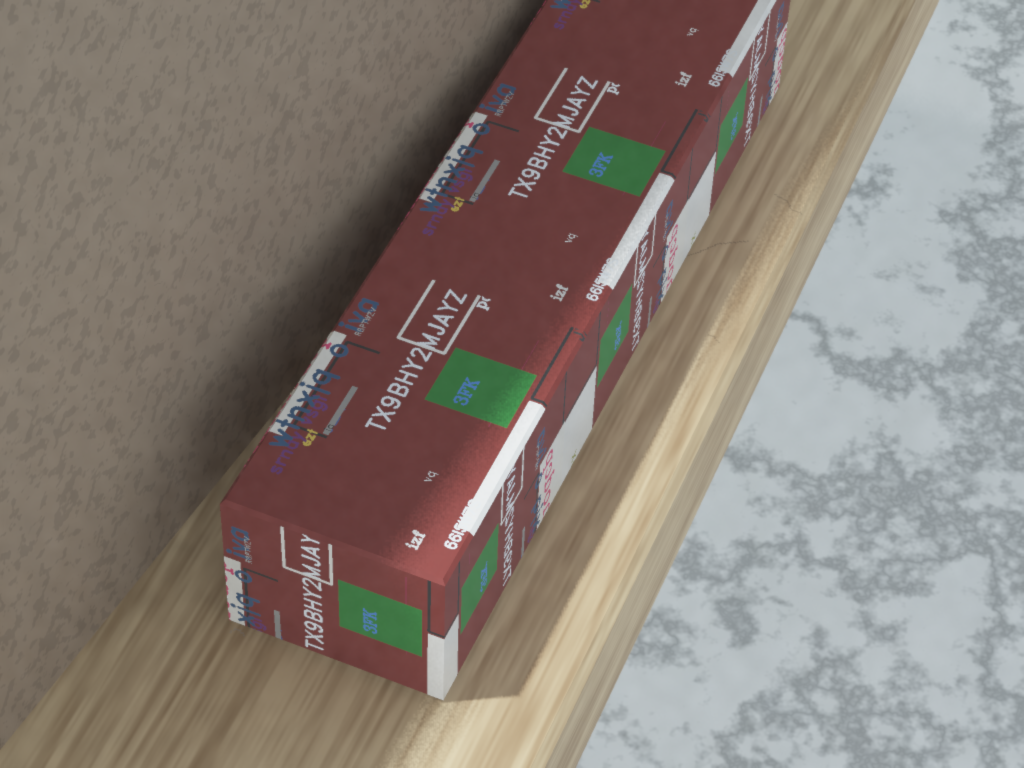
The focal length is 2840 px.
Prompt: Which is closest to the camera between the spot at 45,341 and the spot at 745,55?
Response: The spot at 45,341.

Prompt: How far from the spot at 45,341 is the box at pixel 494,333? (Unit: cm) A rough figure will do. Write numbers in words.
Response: Ten centimetres.

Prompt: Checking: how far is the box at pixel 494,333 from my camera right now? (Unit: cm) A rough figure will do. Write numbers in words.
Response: Fifty-four centimetres.

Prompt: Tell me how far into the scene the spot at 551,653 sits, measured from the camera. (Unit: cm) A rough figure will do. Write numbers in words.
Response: Fifty-three centimetres.

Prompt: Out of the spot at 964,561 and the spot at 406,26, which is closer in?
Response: The spot at 406,26.

